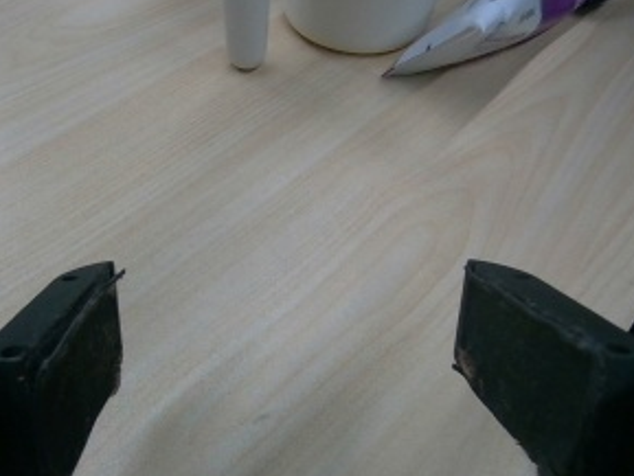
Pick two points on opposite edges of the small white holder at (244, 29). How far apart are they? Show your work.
True size ≈ 1.6 cm
Edges: (227, 31), (266, 31)
Apparent size = 266 − 227 = 39 px
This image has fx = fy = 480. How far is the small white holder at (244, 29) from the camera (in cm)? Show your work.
Distance from the camera = focal length × true size / apparent size = 480 × 1.6 / 39 = 19.7 cm
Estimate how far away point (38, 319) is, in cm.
7.5
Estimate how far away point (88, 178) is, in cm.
17.2
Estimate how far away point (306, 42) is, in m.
0.225
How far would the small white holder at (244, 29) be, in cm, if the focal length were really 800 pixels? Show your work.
Distance from the camera = focal length × true size / apparent size = 800 × 1.6 / 39 = 32.8 cm
